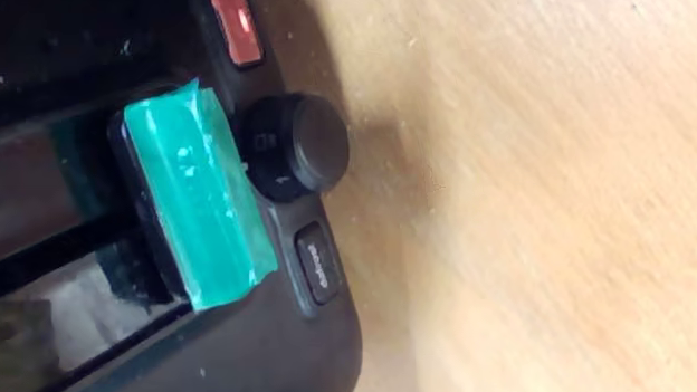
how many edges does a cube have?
A cube has 12 edges.
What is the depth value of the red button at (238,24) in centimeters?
Approximately 29.1 cm.
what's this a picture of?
A close-up of the controls on what looks like a black toaster, resting on a light brown surface.
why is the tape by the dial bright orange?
It isn't orange, the tape is green.
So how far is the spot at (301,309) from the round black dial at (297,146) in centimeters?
Approximately 6.2 cm.
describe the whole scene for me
A dark appliance with a dial and buttons along its edge fills the left side. A block covered in shiny tape sticks out next to the dial. The right side is a light wood-look surface.
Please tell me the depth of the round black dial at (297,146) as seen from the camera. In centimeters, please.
Approximately 27.9 cm.
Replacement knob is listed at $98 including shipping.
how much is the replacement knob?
It's $98 including shipping.
